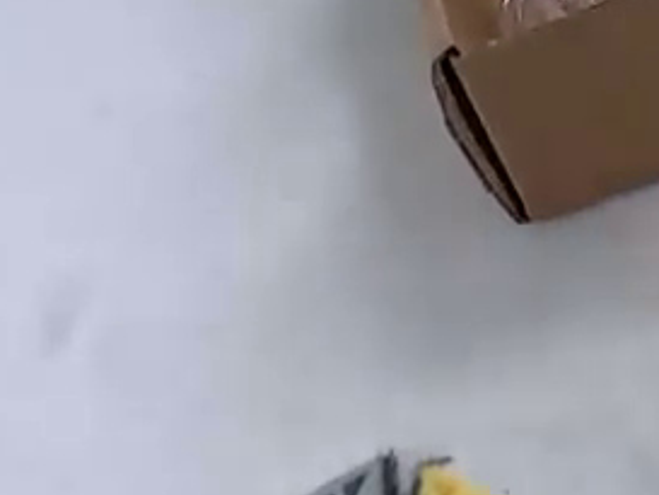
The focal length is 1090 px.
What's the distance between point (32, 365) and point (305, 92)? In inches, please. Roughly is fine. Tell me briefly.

Straight line: 4 inches.

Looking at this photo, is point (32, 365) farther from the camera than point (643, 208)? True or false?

True.

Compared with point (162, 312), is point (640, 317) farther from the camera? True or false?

False.

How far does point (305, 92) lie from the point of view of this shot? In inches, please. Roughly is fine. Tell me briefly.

13 inches.

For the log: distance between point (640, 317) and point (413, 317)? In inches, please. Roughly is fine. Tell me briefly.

About 2 inches.

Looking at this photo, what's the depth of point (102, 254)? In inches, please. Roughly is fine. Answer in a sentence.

I'd estimate 13 inches.

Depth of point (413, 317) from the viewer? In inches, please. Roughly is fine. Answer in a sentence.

It's roughly 11 inches from the lens.

